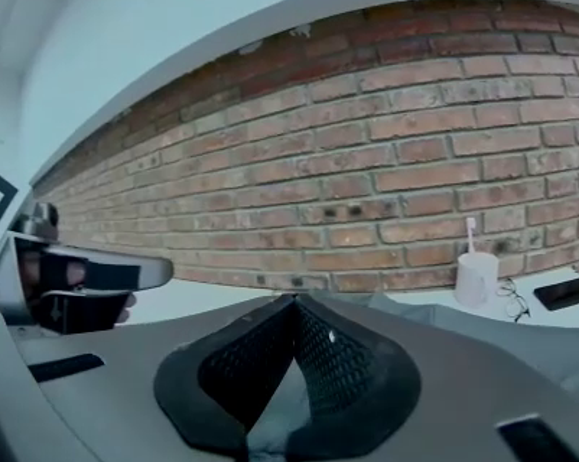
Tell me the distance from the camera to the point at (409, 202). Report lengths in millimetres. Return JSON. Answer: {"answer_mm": 437}
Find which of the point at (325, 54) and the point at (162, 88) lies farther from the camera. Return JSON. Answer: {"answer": "point at (162, 88)"}
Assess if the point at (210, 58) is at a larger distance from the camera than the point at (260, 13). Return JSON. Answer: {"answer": true}
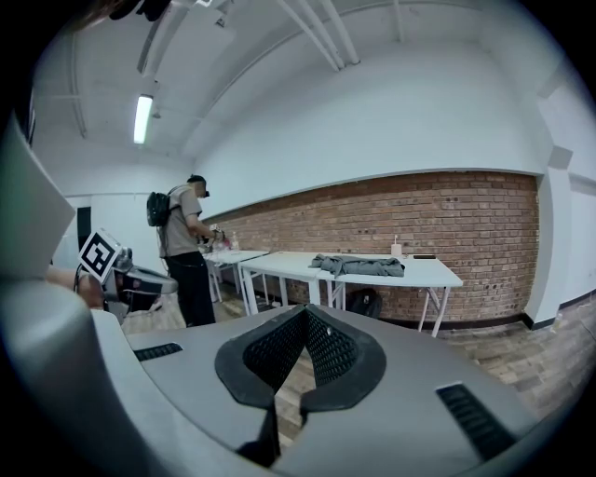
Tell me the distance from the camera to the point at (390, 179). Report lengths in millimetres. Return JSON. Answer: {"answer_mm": 1042}
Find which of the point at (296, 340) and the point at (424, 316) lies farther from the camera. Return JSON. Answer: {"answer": "point at (424, 316)"}
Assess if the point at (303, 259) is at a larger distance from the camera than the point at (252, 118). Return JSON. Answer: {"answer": false}
